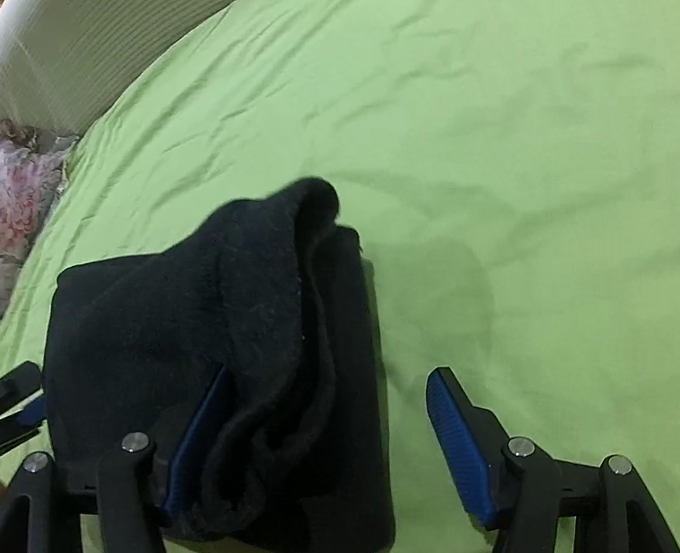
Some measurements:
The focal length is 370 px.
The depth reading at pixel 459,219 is 15 cm.
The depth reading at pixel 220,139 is 31 cm.
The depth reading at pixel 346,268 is 15 cm.
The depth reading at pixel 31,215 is 54 cm.
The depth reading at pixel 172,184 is 32 cm.
